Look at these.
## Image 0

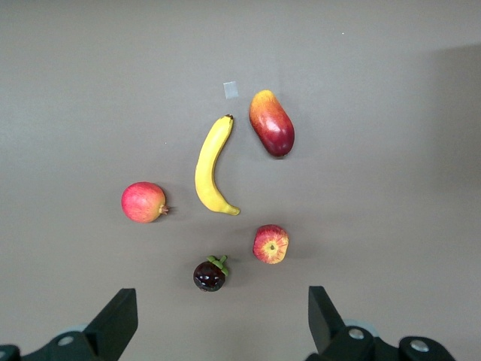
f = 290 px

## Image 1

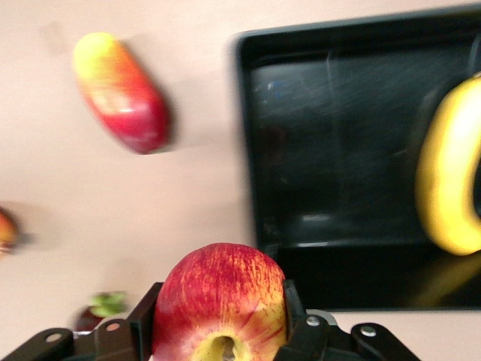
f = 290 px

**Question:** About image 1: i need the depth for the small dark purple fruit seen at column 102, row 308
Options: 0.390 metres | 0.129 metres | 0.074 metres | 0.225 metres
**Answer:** 0.390 metres

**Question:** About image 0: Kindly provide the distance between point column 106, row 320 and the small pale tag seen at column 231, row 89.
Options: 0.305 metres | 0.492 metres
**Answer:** 0.492 metres

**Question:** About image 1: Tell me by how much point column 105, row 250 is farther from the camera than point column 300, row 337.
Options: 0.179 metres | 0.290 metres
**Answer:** 0.290 metres

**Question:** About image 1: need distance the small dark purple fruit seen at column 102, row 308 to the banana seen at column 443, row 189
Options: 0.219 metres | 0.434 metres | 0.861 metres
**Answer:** 0.434 metres

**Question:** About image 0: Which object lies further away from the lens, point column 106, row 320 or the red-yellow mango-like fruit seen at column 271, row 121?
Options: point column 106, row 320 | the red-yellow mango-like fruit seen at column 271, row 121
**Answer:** the red-yellow mango-like fruit seen at column 271, row 121

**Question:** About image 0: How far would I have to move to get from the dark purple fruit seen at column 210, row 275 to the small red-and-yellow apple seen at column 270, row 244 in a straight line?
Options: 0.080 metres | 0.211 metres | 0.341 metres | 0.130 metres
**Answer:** 0.130 metres

